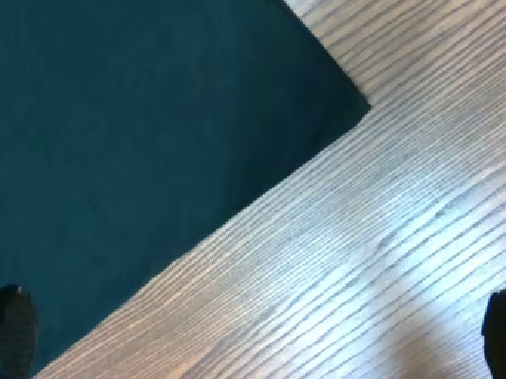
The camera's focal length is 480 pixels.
Align with the black fabric at 67,86: left or right?
Answer:
left
What's the remaining forward stroke to the black fabric at 67,86?
Answer:
roughly 9.2 in
